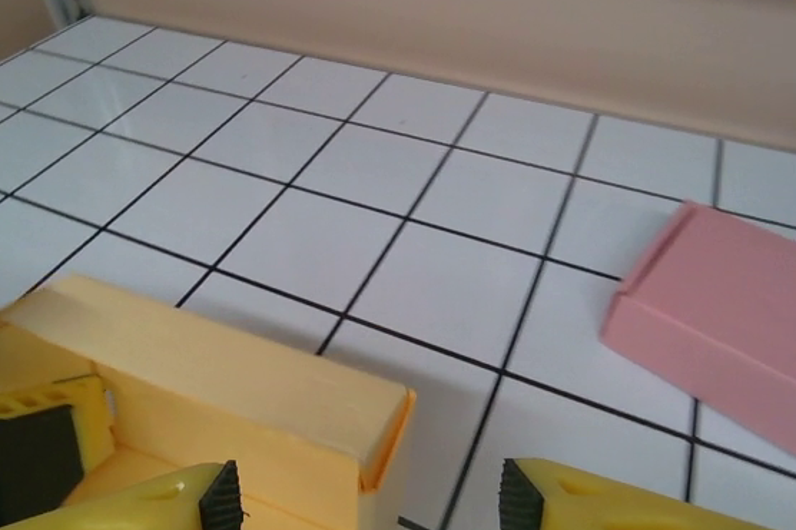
How far forward is the pink box located at (712, 311), measured from the fingertips along where the gripper points, in millimetres? Digits only.
185
Approach-axis distance from fingertips to the paper box located at (311, 427), please. (in millimetres) Digits only.
66
Left or right of the claw is the pink box located at (712, 311)?
right
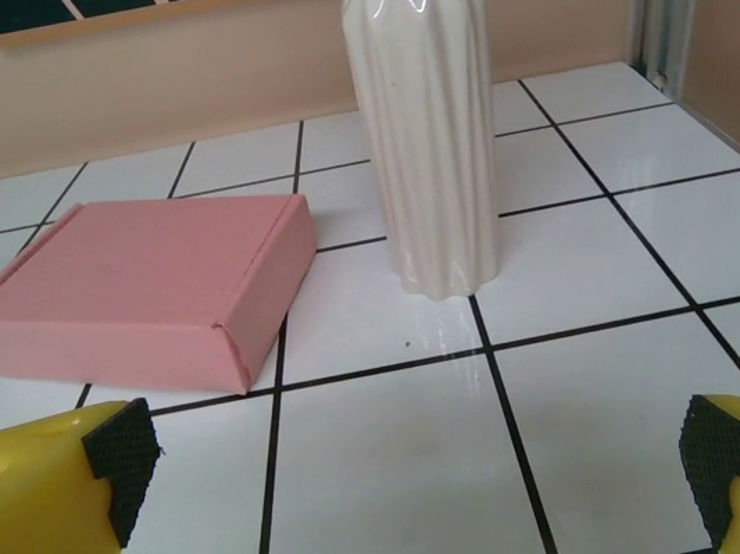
How far forward is the pink box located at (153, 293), measured from the fingertips along where the gripper points, in millimetres? Digits only.
148
Left or right of the claw is the pink box?
left
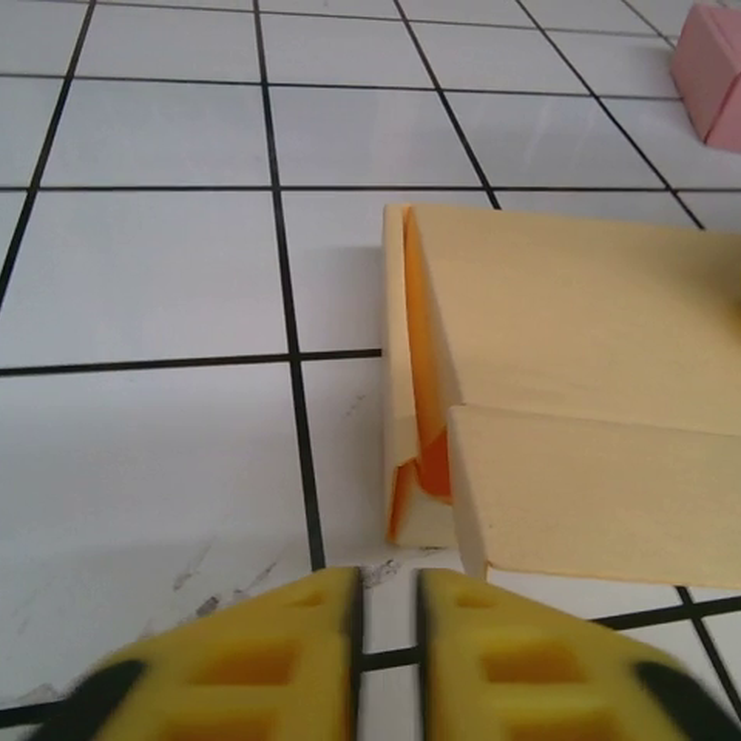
How far forward is the paper box located at (585, 454), measured from the fingertips along where the gripper points, in millimetres? Digits only.
30
Left or right of the claw is the paper box located at (585, 454)?
right
